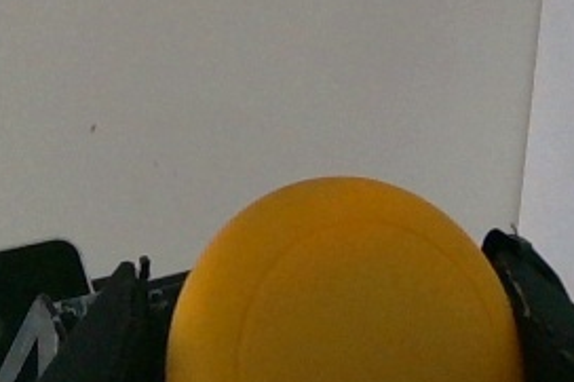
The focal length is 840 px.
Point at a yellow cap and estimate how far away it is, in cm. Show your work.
Pixel: (347, 366)
Endpoints: (167, 379), (522, 379)
Apparent size = 522 - 167 = 355 px
Physical size ≈ 3.6 cm
Depth = focal length · physical size / apparent size = 840 · 3.6 / 355 = 8.5 cm
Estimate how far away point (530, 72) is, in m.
0.835
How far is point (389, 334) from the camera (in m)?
0.083
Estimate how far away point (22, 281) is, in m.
0.237
